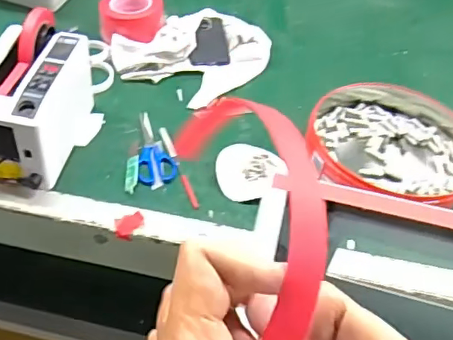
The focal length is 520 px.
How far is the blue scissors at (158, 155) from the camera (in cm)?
85.8
